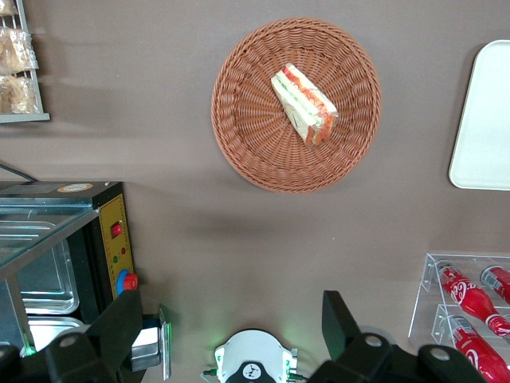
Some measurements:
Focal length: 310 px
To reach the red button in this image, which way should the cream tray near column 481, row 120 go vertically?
Down.
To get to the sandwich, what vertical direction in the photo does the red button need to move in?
Up.
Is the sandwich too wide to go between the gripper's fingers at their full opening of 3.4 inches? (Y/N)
N.
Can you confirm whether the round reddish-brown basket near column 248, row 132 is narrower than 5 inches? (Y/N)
N.
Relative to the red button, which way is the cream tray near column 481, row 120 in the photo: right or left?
Right.
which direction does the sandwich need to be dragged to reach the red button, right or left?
Left.
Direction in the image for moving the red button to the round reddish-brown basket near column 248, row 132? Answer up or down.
Up.
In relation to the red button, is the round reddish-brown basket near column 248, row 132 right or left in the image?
Right.
